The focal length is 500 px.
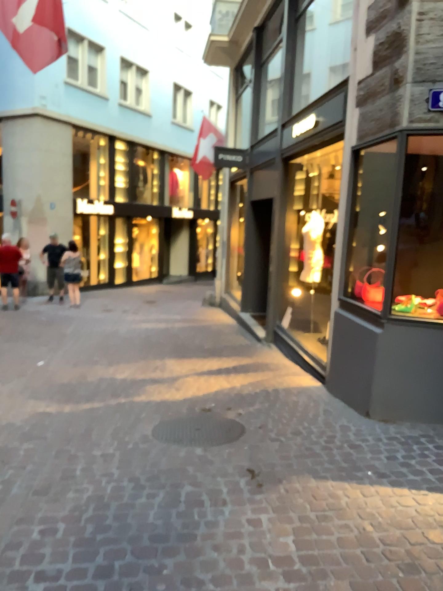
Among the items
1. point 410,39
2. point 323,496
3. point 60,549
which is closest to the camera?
point 60,549

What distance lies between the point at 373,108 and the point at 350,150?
1.38ft

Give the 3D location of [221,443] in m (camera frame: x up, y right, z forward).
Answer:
(-1.06, 0.01, 3.43)

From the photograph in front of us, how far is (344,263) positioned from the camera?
494cm

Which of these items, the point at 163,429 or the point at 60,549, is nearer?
the point at 60,549

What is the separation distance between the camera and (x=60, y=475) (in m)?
2.88

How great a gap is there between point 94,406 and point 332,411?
1999mm

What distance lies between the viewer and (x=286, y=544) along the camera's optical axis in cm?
222

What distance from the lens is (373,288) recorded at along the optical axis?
4.57m

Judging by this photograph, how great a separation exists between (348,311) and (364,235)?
2.72 feet

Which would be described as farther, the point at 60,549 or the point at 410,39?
the point at 410,39

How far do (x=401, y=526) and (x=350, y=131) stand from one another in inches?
133

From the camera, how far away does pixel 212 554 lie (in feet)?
7.04

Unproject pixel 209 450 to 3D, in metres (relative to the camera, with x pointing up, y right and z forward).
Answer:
(-1.07, -0.07, 3.31)

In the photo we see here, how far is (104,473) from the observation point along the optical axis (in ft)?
9.59

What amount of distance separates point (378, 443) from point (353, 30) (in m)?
3.53

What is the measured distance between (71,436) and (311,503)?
1.79 m

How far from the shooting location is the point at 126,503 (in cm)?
257

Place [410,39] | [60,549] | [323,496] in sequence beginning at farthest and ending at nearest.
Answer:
[410,39] → [323,496] → [60,549]

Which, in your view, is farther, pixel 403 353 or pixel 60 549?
pixel 403 353

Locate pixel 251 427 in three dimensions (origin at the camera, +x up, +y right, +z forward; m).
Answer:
(-1.04, 0.23, 3.77)

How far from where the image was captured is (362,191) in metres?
4.80

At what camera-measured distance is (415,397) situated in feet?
12.7
